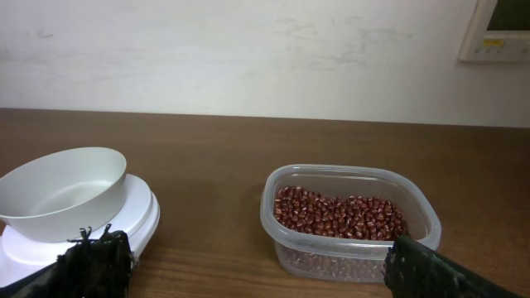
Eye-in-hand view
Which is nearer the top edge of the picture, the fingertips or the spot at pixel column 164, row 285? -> The fingertips
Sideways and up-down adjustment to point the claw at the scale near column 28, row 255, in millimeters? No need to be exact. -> Left by 219 millimetres and down by 123 millimetres
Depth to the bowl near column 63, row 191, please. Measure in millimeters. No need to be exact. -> Approximately 318 millimetres
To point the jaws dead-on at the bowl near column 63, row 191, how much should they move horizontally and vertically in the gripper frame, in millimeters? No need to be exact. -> Left by 239 millimetres and down by 108 millimetres
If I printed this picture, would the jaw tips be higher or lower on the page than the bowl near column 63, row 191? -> Lower
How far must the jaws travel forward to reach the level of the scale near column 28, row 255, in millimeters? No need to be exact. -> Approximately 111 millimetres
